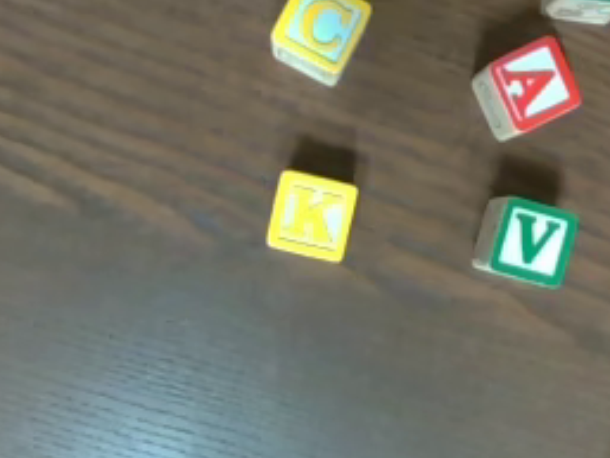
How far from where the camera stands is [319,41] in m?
0.299

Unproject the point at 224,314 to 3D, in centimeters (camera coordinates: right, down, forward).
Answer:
(-3.4, 3.7, 32.7)

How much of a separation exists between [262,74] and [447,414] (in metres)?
0.164

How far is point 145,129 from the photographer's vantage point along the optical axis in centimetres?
32.7

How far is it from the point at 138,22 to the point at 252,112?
0.193 feet

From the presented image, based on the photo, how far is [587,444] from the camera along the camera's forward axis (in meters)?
0.329

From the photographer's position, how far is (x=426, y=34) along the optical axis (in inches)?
12.94

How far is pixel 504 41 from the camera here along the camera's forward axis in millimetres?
329

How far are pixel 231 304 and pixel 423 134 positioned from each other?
10.9cm

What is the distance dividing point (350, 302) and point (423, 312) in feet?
0.105

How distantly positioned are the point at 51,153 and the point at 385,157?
5.46 inches

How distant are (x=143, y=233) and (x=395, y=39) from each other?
13.3 cm

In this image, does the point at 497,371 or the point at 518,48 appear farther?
the point at 497,371

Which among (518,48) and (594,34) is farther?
(594,34)

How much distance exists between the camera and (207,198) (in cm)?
32.7

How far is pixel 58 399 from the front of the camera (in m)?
0.326

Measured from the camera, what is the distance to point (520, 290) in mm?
329

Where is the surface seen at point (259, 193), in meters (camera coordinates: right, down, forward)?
(-0.018, -0.014, 0.327)

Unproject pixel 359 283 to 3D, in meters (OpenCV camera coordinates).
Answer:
(0.024, 0.024, 0.328)

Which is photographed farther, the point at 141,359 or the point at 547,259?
the point at 141,359

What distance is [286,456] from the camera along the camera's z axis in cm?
32.7
